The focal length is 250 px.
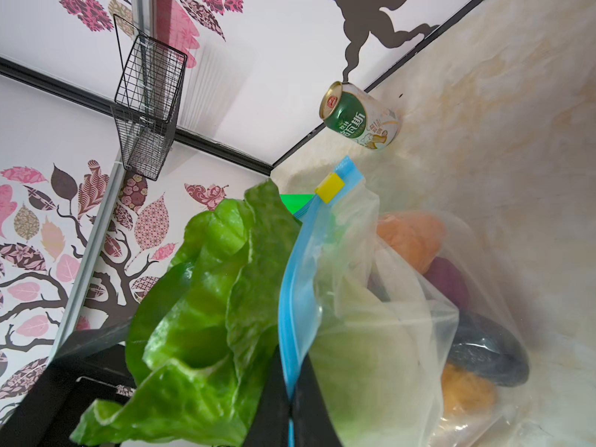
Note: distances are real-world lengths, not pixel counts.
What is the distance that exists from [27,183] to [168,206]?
329mm

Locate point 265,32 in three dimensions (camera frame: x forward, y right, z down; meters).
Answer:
(0.459, -0.062, -0.339)

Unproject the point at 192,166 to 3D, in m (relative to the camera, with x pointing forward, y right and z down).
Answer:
(0.819, -0.353, -0.180)

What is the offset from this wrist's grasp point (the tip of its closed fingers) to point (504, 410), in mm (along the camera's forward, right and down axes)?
(122, 173, 97)

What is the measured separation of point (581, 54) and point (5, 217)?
1038 mm

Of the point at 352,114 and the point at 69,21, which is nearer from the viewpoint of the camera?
the point at 352,114

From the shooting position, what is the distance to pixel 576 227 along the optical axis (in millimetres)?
204

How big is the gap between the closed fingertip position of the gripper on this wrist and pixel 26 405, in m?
0.169

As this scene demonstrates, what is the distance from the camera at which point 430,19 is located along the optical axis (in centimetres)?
38.6

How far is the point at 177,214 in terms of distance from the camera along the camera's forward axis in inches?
30.77

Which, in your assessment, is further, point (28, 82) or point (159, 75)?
point (28, 82)

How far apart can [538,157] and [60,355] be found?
0.401 meters

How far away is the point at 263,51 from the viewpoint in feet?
1.632

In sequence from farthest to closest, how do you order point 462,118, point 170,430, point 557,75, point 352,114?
point 352,114, point 462,118, point 557,75, point 170,430

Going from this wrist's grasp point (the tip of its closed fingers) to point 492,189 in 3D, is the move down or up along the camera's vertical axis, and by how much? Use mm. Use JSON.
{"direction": "up", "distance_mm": 79}

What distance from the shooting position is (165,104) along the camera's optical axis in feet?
2.121

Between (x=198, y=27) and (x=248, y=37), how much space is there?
0.318 feet

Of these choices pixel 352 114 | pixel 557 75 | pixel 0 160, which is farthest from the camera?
pixel 0 160

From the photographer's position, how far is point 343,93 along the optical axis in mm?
343

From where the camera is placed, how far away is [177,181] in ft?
2.590

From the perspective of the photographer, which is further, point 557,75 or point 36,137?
point 36,137

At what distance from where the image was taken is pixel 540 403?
0.663 ft

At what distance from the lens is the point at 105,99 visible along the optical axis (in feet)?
2.256

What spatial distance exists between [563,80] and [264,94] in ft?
1.729

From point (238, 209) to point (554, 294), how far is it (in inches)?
9.99

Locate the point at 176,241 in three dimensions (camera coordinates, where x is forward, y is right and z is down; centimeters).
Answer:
(77.1, -38.0, 5.0)

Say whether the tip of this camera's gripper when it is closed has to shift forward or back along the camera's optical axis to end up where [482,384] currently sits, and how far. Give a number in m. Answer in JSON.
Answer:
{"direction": "forward", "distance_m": 0.110}
